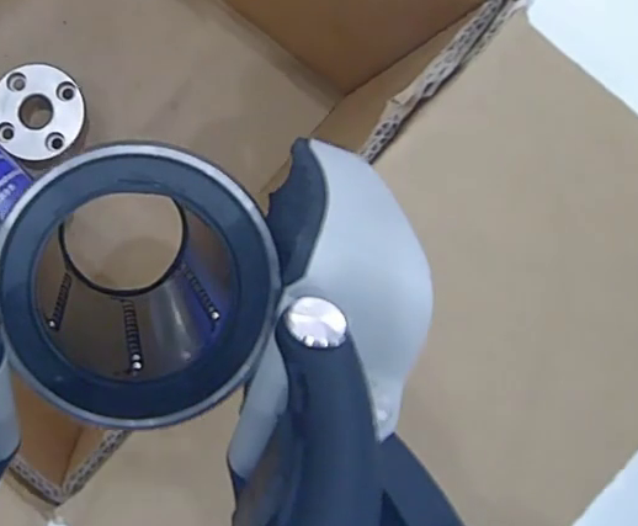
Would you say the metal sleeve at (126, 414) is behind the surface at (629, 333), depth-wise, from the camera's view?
No.
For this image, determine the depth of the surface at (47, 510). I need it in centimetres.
18.9 cm.
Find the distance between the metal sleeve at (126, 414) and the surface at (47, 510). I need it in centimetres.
11.7 cm.
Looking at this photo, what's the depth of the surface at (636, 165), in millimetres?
224 mm.
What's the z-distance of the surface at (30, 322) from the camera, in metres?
0.095 m.
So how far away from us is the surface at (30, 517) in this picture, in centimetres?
18.5 cm.
